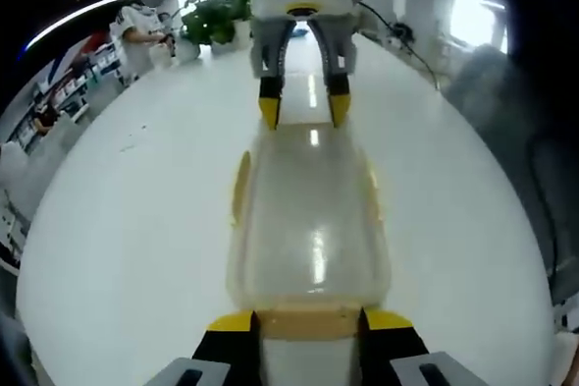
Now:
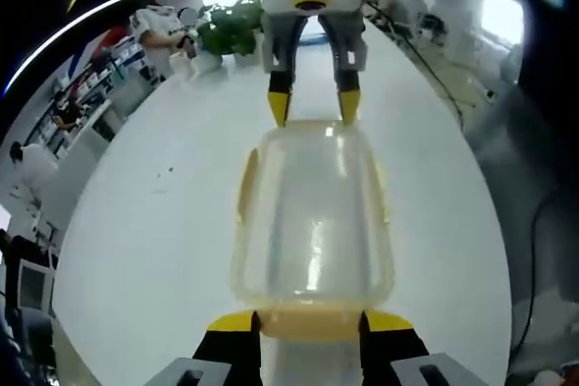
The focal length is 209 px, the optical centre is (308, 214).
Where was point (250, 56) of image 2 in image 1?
[229, 44]
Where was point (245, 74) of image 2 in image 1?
[224, 58]
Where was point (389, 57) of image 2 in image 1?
[361, 44]
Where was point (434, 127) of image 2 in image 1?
[410, 84]
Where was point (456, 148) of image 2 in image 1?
[435, 99]
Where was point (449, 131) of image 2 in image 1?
[426, 88]
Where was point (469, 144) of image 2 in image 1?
[446, 99]
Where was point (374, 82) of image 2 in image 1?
hidden
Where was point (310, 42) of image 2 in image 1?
hidden
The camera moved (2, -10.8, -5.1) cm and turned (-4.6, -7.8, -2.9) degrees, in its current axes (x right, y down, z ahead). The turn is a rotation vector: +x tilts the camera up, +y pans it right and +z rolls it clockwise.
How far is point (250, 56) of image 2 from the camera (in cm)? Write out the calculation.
Match in image 1: (229, 44)
Lens distortion: too large to triangulate
Depth by eye ≈ 58.1 cm
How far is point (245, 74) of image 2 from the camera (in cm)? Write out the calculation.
Match in image 1: (224, 58)
Lens distortion: too large to triangulate
Depth by eye ≈ 53.0 cm
